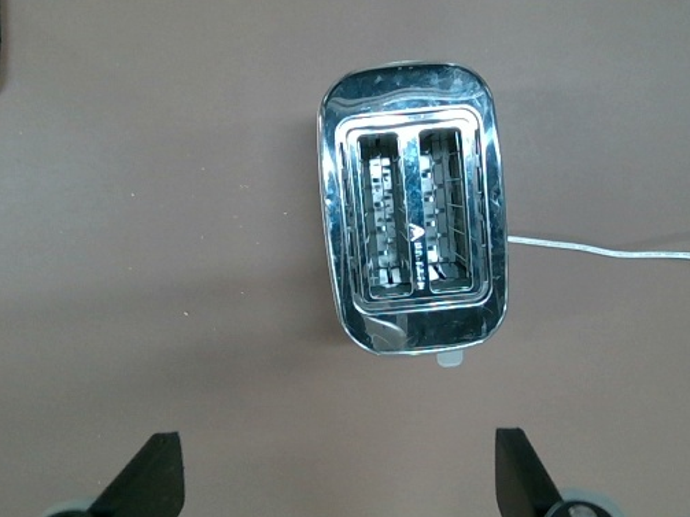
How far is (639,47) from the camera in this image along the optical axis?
586mm

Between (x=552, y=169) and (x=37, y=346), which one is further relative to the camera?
(x=37, y=346)

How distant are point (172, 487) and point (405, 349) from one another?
331 mm

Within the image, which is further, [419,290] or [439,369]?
[439,369]

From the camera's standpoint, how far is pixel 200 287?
654 mm

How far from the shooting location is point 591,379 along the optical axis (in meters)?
0.642

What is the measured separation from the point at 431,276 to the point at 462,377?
209 mm

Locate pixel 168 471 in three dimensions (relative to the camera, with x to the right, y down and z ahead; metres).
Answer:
(-0.048, 0.058, 0.148)

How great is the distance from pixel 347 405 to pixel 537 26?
1.654ft

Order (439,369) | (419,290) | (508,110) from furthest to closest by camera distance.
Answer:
(439,369), (508,110), (419,290)

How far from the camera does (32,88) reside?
0.633 m

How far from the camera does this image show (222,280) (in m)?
0.652

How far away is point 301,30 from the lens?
0.607 metres

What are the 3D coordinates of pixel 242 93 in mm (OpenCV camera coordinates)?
(-119, -192, 621)

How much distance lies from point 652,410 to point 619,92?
393mm

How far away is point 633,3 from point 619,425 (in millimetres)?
508

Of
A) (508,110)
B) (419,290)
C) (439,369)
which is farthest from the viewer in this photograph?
(439,369)

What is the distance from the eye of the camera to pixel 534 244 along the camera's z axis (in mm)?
624

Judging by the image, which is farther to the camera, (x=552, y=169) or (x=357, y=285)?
(x=552, y=169)

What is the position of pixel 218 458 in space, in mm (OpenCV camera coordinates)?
(-159, 253, 684)

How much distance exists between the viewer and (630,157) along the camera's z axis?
60.3 cm

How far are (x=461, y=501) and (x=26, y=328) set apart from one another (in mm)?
584

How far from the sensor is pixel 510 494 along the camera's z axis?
0.455 ft
